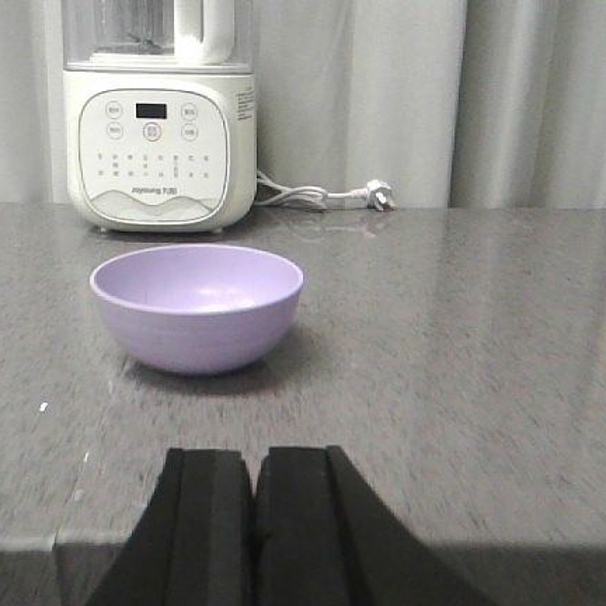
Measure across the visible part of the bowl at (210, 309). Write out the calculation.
Physical size ≈ 11.3 cm
Edges: (101, 309), (295, 309)
Size in pixels = 295 - 101 = 194 px
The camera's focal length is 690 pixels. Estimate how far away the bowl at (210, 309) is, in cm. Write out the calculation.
Depth = focal length * physical size / size in pixels = 690 * 11.3 / 194 = 40.2 cm
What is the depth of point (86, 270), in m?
0.631
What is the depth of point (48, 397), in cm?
40.9
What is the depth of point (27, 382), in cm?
42.7
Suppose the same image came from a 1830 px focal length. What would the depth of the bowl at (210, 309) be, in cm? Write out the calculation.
Depth = focal length * physical size / size in pixels = 1830 * 11.3 / 194 = 106.6 cm
